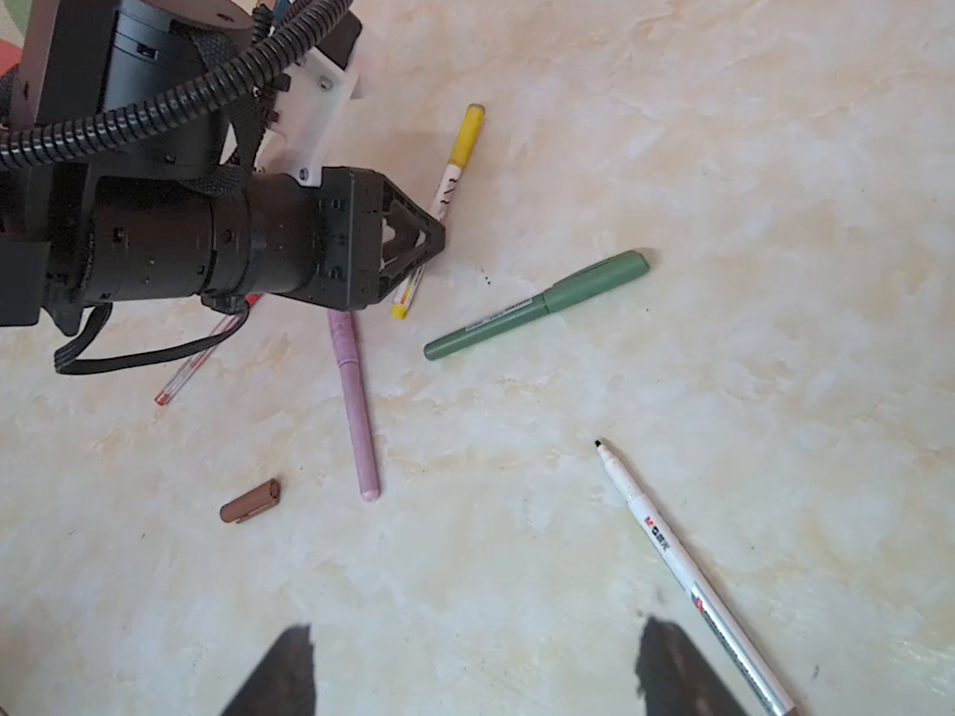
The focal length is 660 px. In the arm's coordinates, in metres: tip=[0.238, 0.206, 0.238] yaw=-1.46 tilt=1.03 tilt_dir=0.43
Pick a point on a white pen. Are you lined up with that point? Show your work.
White pen: at (737, 644)
Where the gripper would land, going straight down: (718, 652)
Error right in the image ~ 0.009 m
Error up in the image ~ 0.003 m
Image right, in the arm's axes = (cos(yaw), sin(yaw)) = (cos(-1.46), sin(-1.46)) = (0.111, -0.994)
Image up, in the arm's axes = (-sin(yaw), cos(yaw)) = (0.994, 0.111)
Move = error right * image right + error up * image up = 0.009 * (0.111, -0.994) + 0.003 * (0.994, 0.111) = (0.004, -0.009) m
New position = tip + move = (0.238, 0.206) + (0.004, -0.009) = (0.242, 0.197) m
Distance to move = sqrt(0.004**2 + (-0.009)**2) = 0.010 m
Lined up (within 0.02 m)? 0.010 < 0.02, so yes
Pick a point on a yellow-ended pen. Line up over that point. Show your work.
Yellow-ended pen: at (476, 113)
Where the gripper would land, going straight down: (718, 652)
Error right in the image ~ -0.102 m
Error up in the image ~ 0.299 m
Image right, in the arm's axes = (cos(yaw), sin(yaw)) = (cos(-1.46), sin(-1.46)) = (0.111, -0.994)
Image up, in the arm's axes = (-sin(yaw), cos(yaw)) = (0.994, 0.111)
Move = error right * image right + error up * image up = -0.102 * (0.111, -0.994) + 0.299 * (0.994, 0.111) = (0.286, 0.135) m
New position = tip + move = (0.238, 0.206) + (0.286, 0.135) = (0.524, 0.341) m
Distance to move = sqrt(0.286**2 + 0.135**2) = 0.316 m
Lined up to begin with (within 0.02 m)? 0.316 >= 0.02, so no
